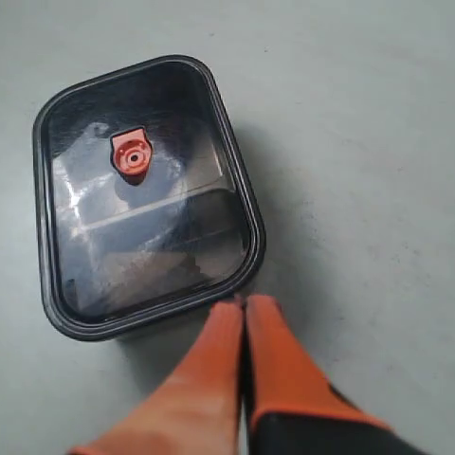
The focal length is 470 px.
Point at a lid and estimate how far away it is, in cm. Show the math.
Location: (150, 218)
Edge pixels: (37, 229), (243, 161)
Size in pixels = sqrt((243 - 37)**2 + (229 - 161)**2) = 217 px
Physical size ~ 15.0 cm
Depth = focal length * physical size / size in pixels = 470 * 15.0 / 217 = 32.5 cm
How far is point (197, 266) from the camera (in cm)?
30.3
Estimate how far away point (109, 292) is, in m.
0.301
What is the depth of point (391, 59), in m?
0.445
